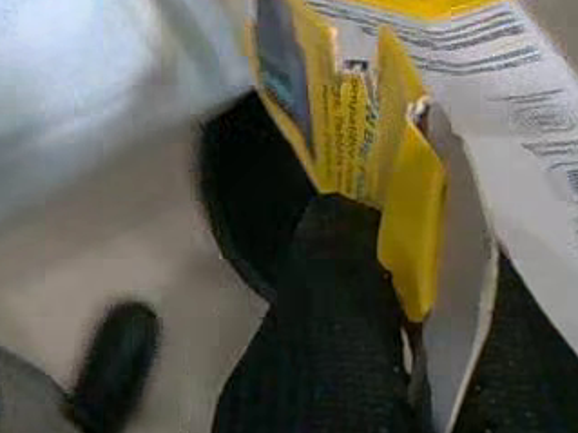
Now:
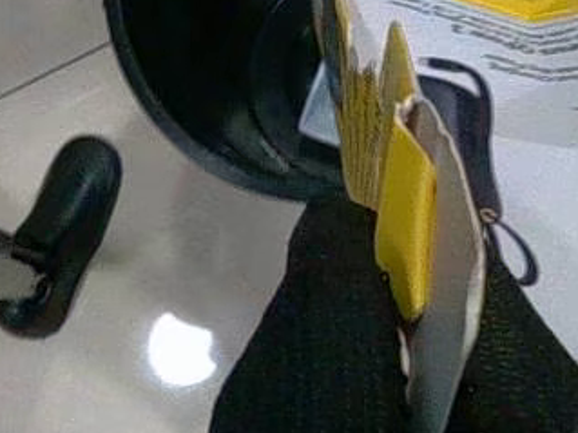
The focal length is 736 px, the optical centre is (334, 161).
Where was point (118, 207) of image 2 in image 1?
[158, 367]
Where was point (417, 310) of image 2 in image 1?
on the gripper
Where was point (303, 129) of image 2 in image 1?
hidden
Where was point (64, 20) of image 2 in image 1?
[109, 200]
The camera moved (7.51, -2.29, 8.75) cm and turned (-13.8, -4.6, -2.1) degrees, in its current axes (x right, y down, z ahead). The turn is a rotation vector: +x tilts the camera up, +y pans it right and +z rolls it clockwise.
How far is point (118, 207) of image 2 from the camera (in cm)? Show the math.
Match in image 1: (158, 367)
Lens distortion: small
Corrected for the turn = (158, 367) rotated by (13.8, 4.6, 2.1) degrees = (221, 178)
Parallax in x = 221 − 118 = 103 px
Pixels from centre = 221 − 334 = -113 px
Depth = (focal length × move right − pixels from centre × move ahead) / parallax = (736 × 7.51 − (-113) × 8.75) / 103 = (5527.36 − (-988.75)) / 103 = 6516.11 / 103 = 63.3 cm
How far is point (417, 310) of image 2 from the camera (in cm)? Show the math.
Match in image 1: it moves with the camera, so can't triangulate
Depth ≈ 6.9 cm
